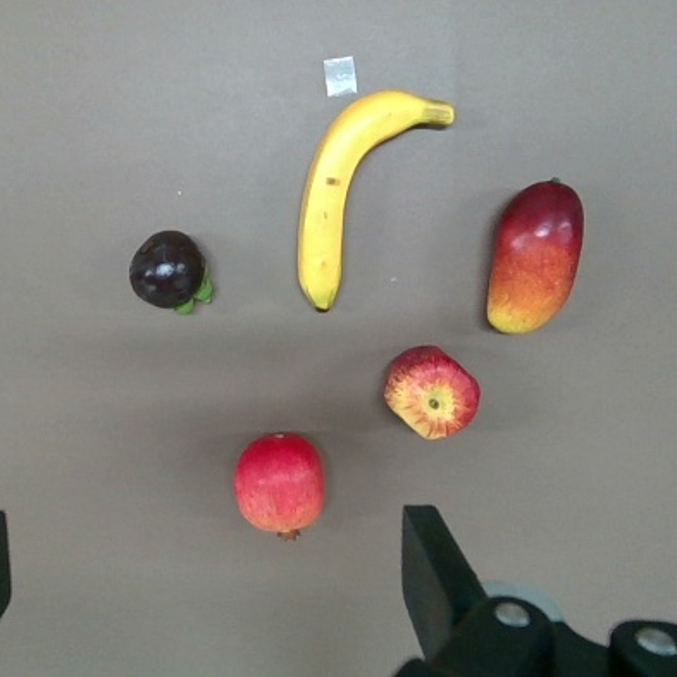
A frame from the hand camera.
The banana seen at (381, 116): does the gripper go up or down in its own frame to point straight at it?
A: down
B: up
B
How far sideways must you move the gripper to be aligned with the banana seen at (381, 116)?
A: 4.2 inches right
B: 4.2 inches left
A
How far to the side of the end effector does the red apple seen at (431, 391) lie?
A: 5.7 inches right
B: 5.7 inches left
A
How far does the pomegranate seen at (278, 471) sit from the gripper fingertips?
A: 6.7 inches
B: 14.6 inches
B
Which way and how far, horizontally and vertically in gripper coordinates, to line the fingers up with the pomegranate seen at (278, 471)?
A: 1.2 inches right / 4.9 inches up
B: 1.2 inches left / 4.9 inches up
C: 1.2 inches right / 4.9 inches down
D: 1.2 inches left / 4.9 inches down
C
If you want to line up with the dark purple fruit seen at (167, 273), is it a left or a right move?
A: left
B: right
A
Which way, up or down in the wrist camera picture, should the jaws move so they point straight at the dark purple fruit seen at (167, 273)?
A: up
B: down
A
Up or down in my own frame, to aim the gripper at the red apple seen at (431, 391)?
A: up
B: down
B
